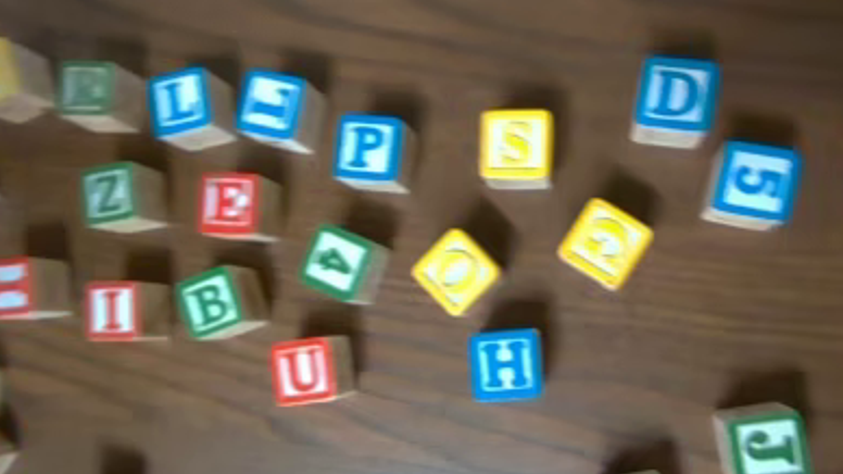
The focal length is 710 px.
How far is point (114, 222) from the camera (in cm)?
36.0
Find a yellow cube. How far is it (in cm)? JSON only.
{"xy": [457, 270], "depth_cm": 32.2}
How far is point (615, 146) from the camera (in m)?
0.335
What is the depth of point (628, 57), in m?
0.333
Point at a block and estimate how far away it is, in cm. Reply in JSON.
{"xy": [607, 240], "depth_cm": 30.8}
